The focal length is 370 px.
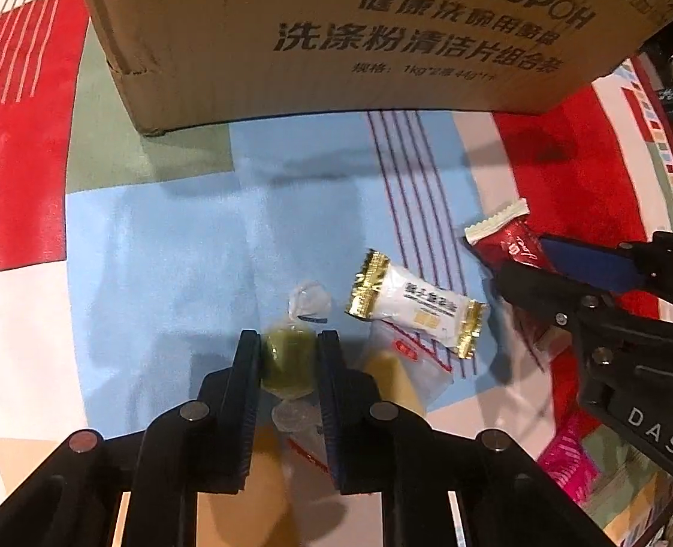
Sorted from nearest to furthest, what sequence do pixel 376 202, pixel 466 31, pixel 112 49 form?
1. pixel 112 49
2. pixel 466 31
3. pixel 376 202

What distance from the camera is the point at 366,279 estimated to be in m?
0.14

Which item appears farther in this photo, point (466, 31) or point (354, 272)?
point (354, 272)

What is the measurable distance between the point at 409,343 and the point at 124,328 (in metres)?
0.11

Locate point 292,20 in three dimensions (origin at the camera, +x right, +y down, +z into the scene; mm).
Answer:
(-10, -71, 86)

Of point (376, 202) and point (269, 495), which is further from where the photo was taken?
point (376, 202)

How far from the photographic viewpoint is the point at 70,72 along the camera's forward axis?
123 mm

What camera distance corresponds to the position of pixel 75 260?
0.383 feet

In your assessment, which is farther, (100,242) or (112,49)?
(100,242)

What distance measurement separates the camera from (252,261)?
13.7 cm

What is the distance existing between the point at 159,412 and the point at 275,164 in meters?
0.11

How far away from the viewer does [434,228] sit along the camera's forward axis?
0.525 feet

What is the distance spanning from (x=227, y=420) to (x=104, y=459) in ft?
0.10

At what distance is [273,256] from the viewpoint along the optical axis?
0.14m

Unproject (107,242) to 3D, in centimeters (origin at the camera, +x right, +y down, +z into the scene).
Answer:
(-8.7, -1.1, 12.1)

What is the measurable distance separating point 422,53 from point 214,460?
0.466 ft

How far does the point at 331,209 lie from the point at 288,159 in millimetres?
27

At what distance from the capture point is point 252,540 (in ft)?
0.39

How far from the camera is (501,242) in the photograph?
15.1 centimetres

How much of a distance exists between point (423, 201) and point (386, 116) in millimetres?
44

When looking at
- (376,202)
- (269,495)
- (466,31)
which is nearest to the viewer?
(466,31)

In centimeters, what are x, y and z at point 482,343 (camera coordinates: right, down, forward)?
(6.8, 3.3, 15.9)

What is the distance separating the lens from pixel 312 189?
5.79 inches
